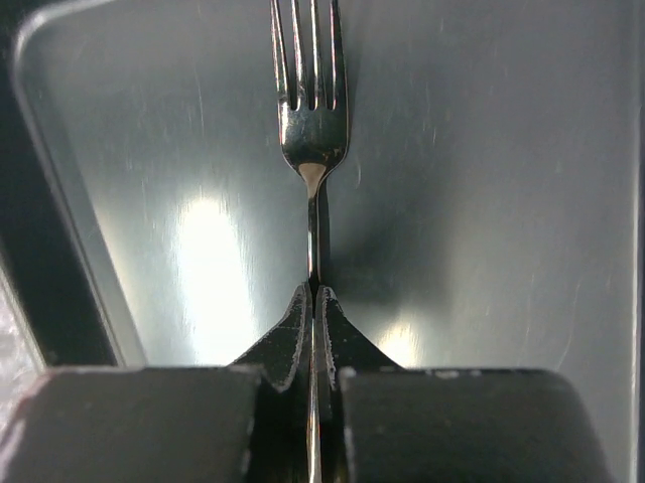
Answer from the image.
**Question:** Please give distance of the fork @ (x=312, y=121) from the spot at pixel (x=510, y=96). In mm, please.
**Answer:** 65

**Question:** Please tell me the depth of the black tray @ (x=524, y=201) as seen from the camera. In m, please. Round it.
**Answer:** 0.14

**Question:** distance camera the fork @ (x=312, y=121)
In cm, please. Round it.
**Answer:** 13

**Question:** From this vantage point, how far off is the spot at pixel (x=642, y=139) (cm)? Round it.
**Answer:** 12

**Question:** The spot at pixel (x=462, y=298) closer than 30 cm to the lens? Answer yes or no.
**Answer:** yes

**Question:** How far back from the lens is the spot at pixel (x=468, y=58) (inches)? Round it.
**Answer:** 5

